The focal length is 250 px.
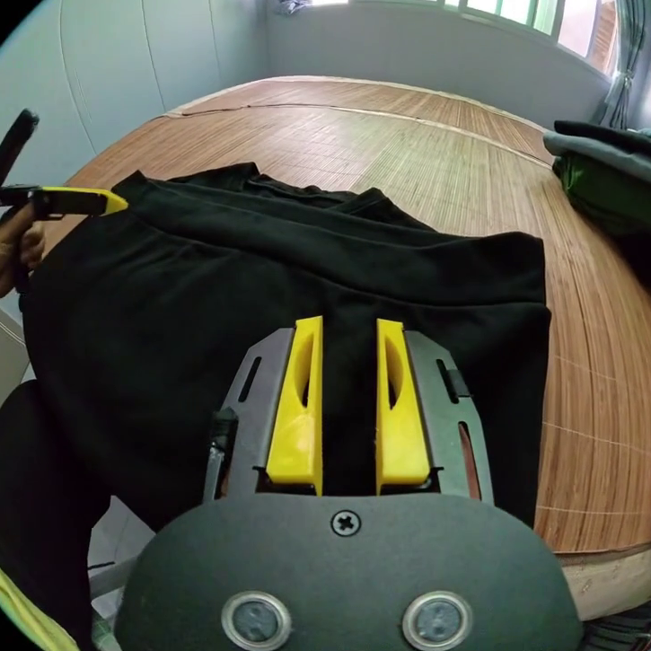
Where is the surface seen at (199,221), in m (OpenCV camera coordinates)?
(-0.151, -0.124, 0.267)

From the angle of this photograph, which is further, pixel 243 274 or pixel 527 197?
pixel 527 197

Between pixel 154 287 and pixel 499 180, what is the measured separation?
59.0 cm

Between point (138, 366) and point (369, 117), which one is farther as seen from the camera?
point (369, 117)

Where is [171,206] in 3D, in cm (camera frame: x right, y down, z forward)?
(-22.0, -16.8, 29.7)

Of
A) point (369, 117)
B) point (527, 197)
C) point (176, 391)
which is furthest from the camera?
point (369, 117)

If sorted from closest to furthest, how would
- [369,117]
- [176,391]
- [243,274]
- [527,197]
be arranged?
[176,391]
[243,274]
[527,197]
[369,117]

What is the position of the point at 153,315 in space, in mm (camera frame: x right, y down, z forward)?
(-157, -10, 201)

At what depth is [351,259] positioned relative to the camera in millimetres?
216

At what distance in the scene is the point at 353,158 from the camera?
39.3cm

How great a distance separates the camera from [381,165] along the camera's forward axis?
37.8 centimetres

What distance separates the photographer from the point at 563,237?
0.936ft

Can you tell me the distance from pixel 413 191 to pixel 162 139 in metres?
0.864

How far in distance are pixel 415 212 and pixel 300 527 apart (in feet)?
1.141

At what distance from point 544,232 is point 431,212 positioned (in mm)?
206

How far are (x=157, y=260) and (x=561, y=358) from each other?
1.452ft

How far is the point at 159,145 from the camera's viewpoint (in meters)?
0.589

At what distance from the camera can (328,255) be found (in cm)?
21.8

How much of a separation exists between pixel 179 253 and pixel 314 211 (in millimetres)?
155

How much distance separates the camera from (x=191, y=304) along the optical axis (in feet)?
0.666

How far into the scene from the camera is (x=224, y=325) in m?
0.190

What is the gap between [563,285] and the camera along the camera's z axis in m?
0.232
